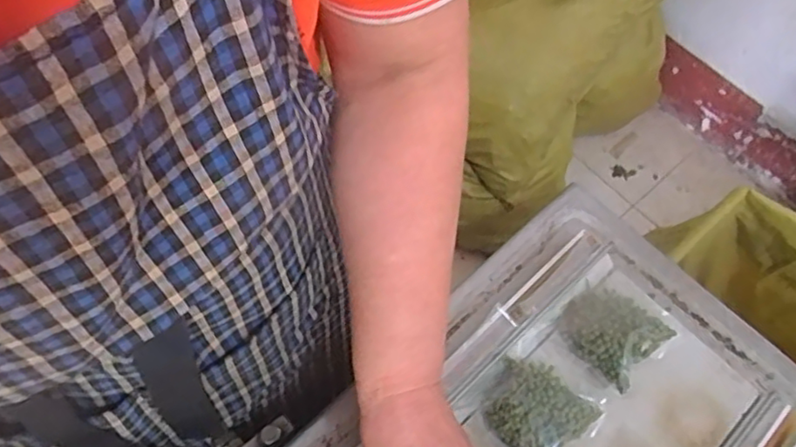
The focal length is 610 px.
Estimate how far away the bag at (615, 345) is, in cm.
53.0
